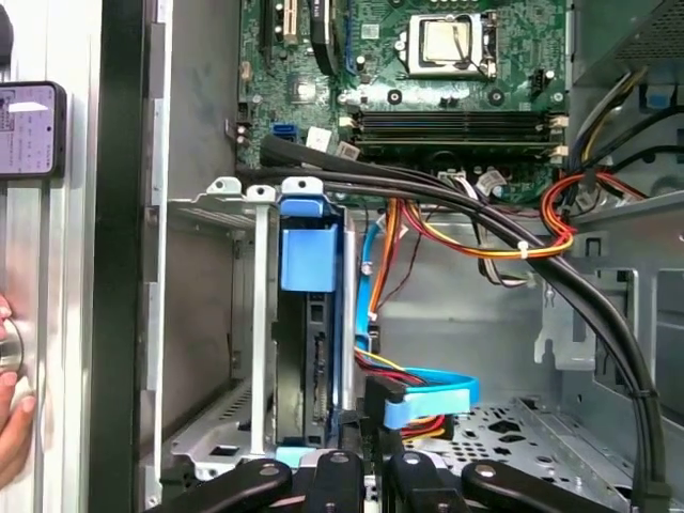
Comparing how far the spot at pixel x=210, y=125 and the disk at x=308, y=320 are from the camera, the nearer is the disk at x=308, y=320.
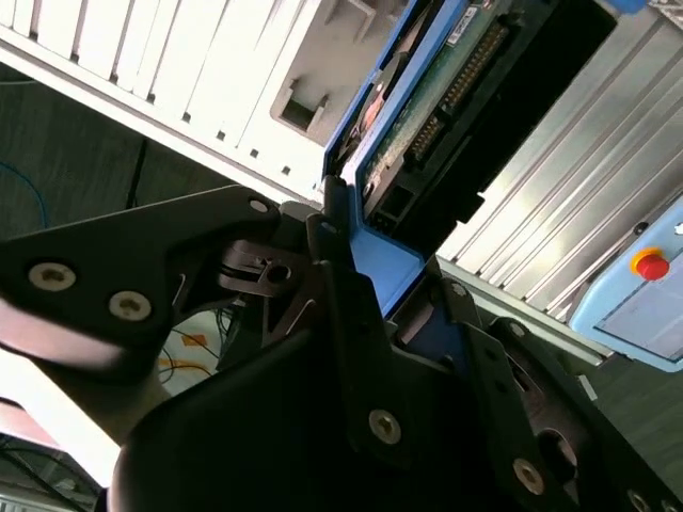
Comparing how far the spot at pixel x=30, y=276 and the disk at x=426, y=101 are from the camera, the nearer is the spot at pixel x=30, y=276.
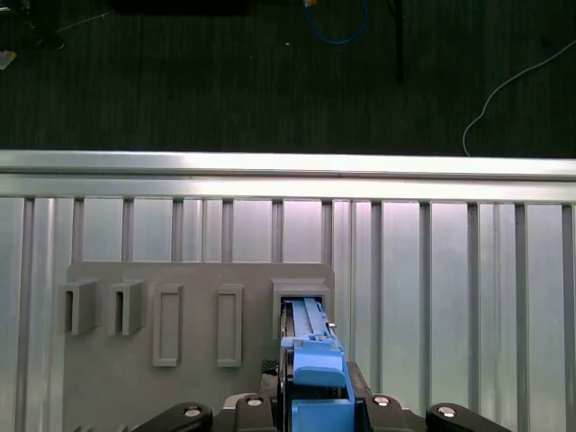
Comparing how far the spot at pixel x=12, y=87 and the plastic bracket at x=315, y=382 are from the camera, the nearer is the plastic bracket at x=315, y=382.
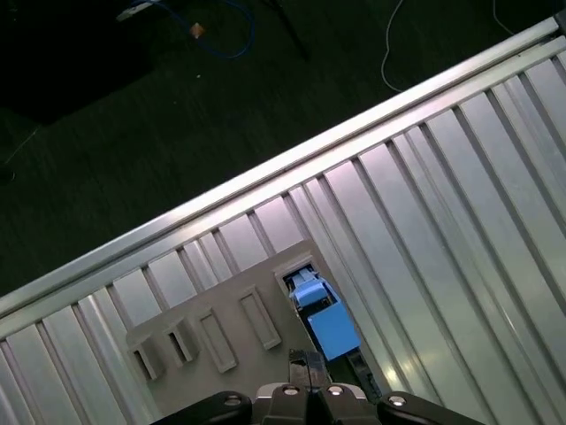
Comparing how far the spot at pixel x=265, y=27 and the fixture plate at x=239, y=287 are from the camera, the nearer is the fixture plate at x=239, y=287.
